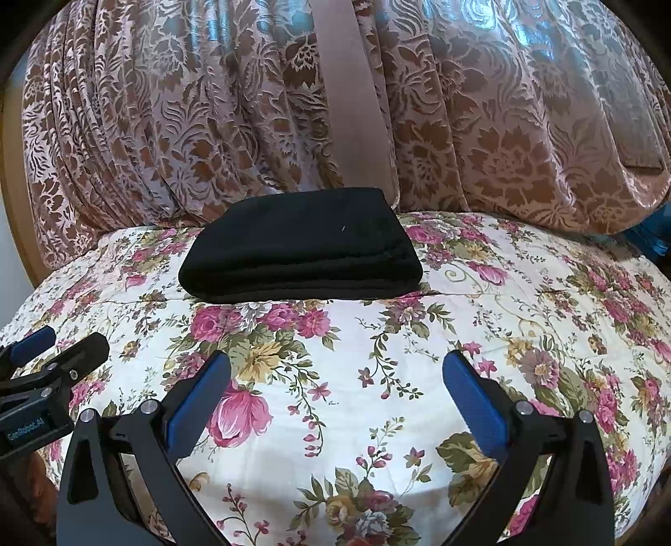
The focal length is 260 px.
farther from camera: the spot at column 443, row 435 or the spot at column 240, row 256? spot at column 240, row 256
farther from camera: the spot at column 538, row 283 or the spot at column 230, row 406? spot at column 538, row 283
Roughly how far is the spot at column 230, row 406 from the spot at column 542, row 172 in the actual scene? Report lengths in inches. 23.2
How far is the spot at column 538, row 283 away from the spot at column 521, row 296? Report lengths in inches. 2.3
